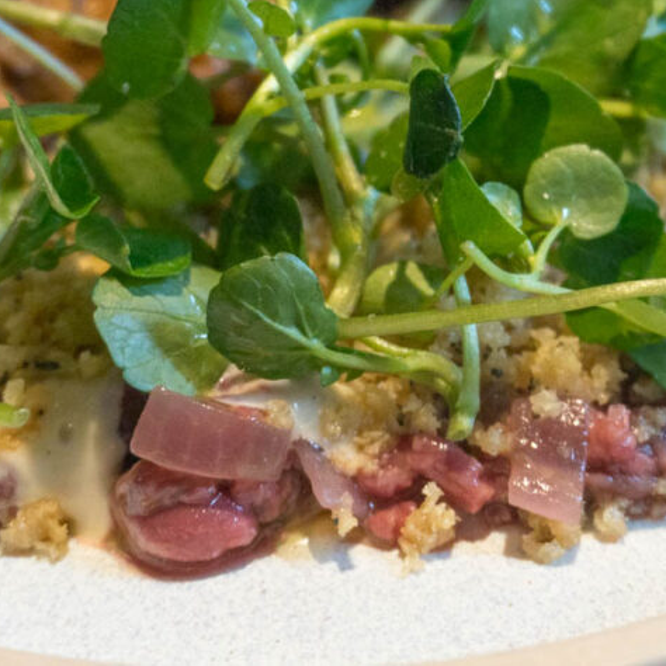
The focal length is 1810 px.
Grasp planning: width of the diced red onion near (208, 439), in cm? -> 0.9
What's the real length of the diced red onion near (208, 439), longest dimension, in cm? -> 1.9
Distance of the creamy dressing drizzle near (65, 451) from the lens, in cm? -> 23.2
